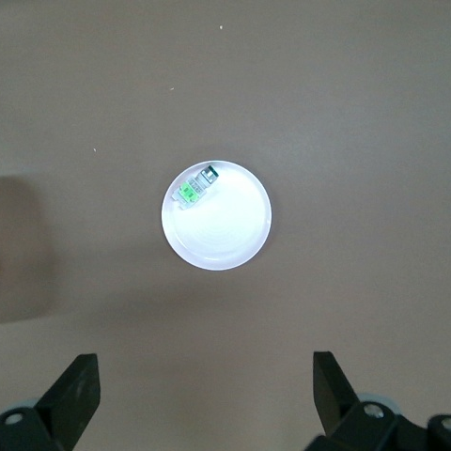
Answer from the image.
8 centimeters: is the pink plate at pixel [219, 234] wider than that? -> Yes
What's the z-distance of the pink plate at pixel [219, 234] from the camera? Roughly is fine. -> 63 centimeters
